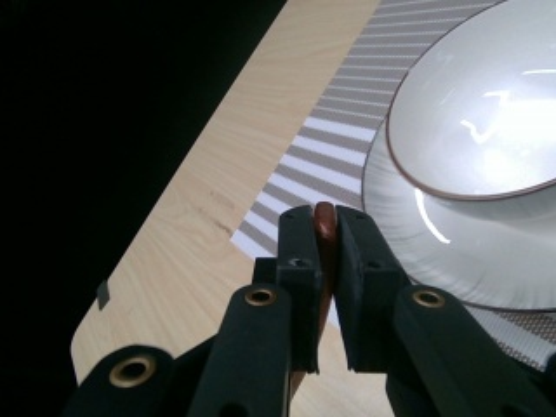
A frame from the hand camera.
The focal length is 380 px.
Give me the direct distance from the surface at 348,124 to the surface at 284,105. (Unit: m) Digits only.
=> 0.111
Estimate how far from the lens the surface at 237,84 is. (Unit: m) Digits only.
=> 0.533
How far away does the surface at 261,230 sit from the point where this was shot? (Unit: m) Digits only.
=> 0.360
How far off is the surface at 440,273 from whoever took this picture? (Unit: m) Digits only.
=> 0.211
